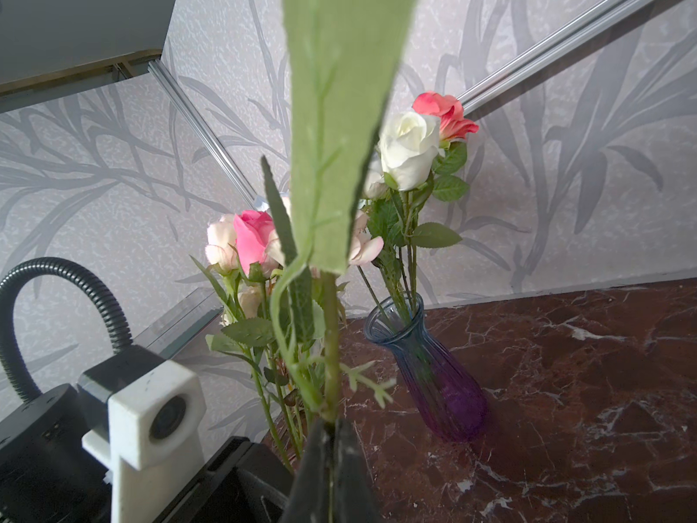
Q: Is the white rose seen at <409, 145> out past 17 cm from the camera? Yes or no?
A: Yes
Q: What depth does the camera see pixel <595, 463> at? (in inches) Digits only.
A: 14.6
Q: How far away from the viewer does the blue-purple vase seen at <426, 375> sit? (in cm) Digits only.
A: 45.2
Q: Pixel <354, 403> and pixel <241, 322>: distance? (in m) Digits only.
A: 0.517
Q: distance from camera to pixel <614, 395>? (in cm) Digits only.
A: 41.7
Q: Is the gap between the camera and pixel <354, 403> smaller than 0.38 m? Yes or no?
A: No
